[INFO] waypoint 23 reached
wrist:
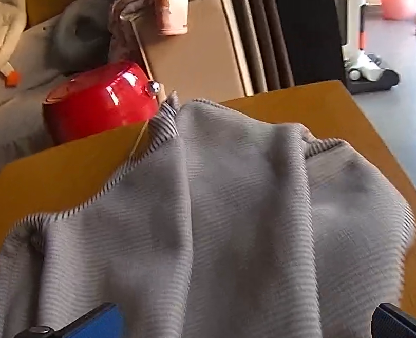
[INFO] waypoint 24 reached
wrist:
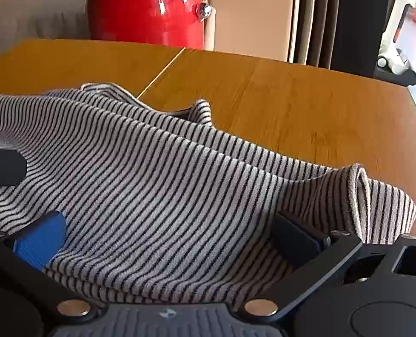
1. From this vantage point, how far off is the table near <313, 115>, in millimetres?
260 mm
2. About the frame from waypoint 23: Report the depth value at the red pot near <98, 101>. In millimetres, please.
750 mm
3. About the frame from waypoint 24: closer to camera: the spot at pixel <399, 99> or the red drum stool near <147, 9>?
The spot at pixel <399, 99>
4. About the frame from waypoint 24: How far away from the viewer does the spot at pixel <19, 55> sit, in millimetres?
368 mm
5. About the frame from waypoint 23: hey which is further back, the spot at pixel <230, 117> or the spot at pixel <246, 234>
The spot at pixel <230, 117>
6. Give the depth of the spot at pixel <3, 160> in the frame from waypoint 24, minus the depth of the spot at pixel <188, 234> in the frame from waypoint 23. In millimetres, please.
-105 mm
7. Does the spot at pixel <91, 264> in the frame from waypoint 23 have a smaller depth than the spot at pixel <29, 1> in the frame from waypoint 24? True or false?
True
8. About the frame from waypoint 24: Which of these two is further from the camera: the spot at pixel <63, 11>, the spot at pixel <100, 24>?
The spot at pixel <63, 11>
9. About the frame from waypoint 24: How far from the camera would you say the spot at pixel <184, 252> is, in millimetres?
136 mm
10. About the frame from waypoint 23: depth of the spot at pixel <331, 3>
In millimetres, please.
1345 mm
